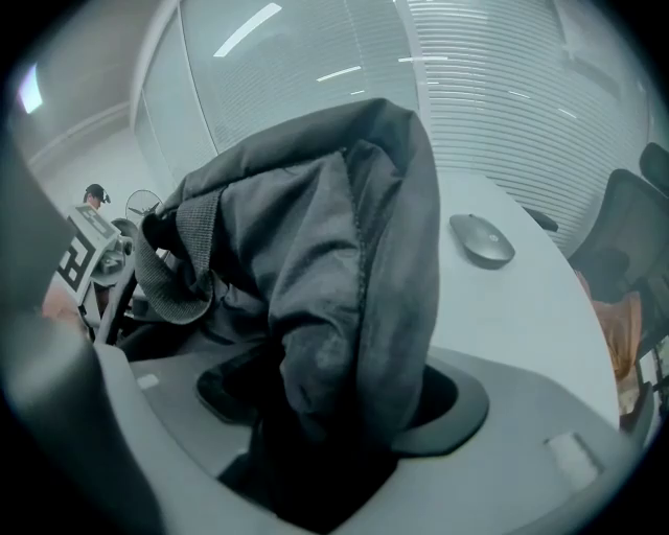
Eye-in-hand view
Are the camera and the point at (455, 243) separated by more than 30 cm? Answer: nope
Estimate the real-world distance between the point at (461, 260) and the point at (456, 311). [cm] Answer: Estimated: 7.0 cm.
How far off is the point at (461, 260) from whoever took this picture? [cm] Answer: It's 15.1 cm away.
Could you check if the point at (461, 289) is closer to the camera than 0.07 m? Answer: nope
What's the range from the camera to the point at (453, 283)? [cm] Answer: I'd estimate 13.4 cm.
